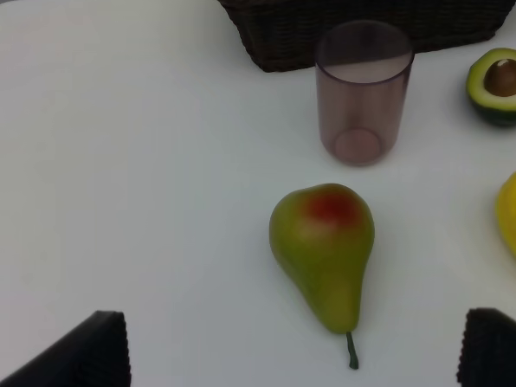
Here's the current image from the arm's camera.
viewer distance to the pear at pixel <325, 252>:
33 centimetres
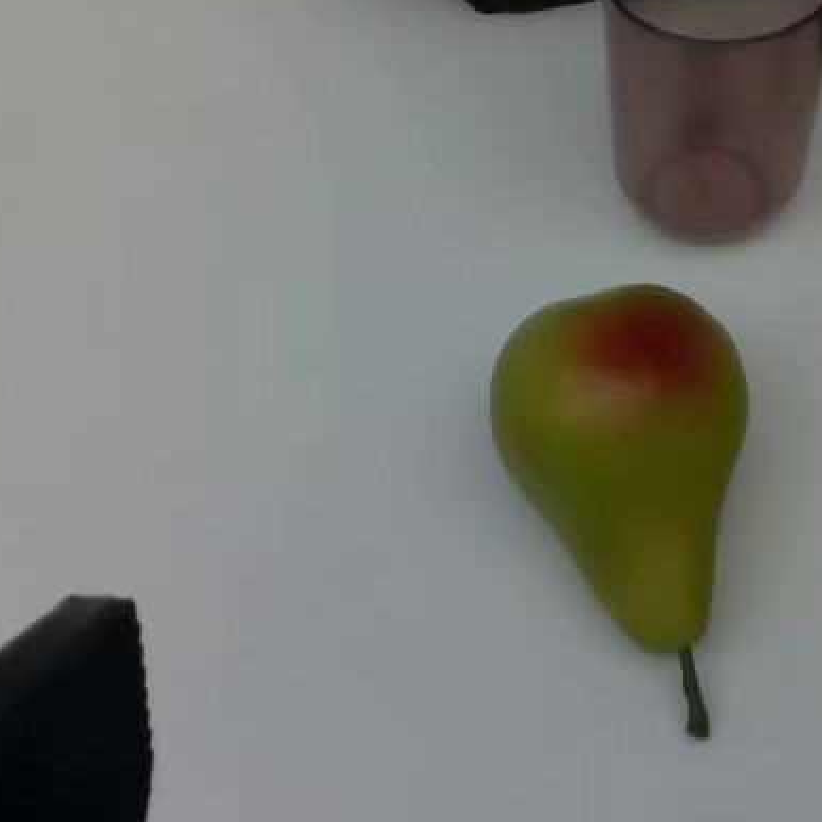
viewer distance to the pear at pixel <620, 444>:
33 centimetres
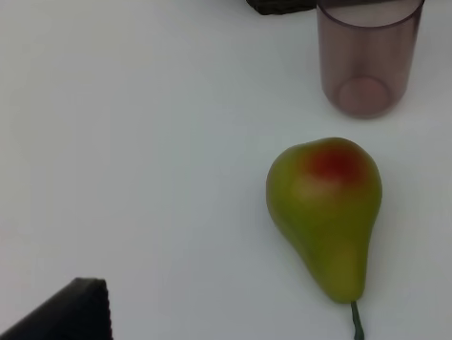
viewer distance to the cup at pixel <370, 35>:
35 centimetres
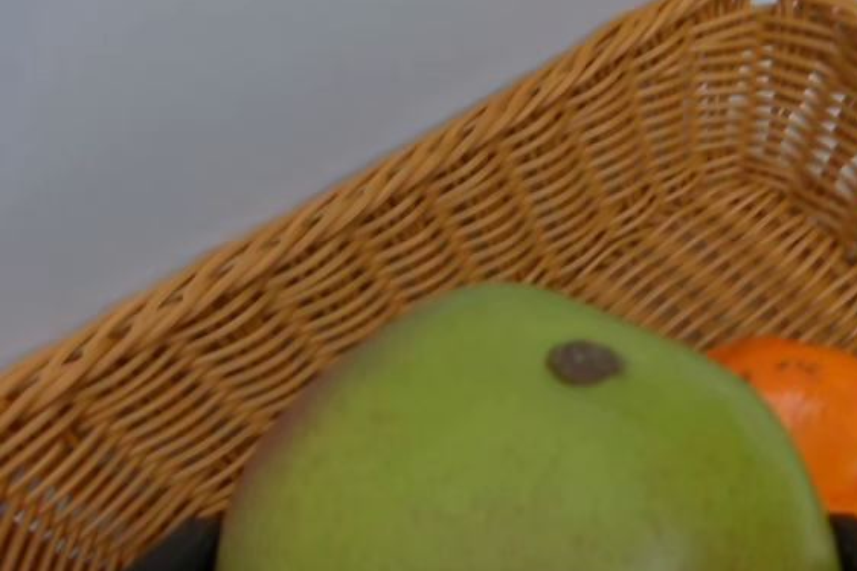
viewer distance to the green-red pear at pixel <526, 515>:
8 centimetres
